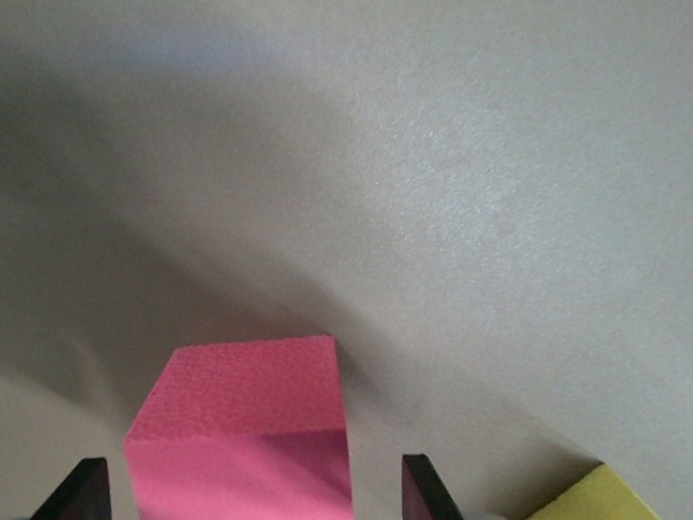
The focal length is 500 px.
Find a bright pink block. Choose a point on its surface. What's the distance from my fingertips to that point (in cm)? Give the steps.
Where the fingertips would meet: pixel (257, 462), depth ≈ 16.4 cm
Bright pink block: pixel (237, 440), depth ≈ 12.7 cm
Forward = object depth - fingertip depth = 12.7 - 16.4 = -3.7 cm
Right of the fingertips ≈ -0.3 cm
Down from the fingertips ≈ -1.9 cm
Distance = √(forward² + right² + down²) = √((-3.7)² + (-0.3)² + (-1.9)²) = 4.2 cm
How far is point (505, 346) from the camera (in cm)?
18.0
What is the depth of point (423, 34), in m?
0.153
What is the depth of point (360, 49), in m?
0.155
